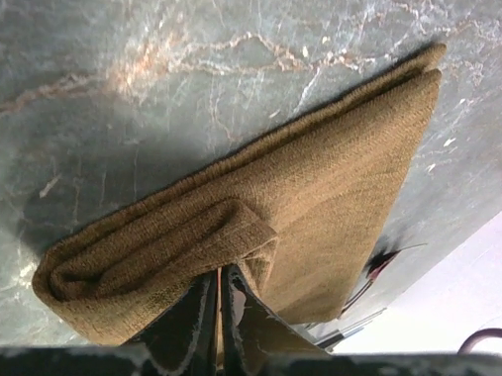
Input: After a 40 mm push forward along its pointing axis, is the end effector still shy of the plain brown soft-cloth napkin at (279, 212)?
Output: no
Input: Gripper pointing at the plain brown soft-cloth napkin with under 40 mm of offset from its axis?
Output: yes
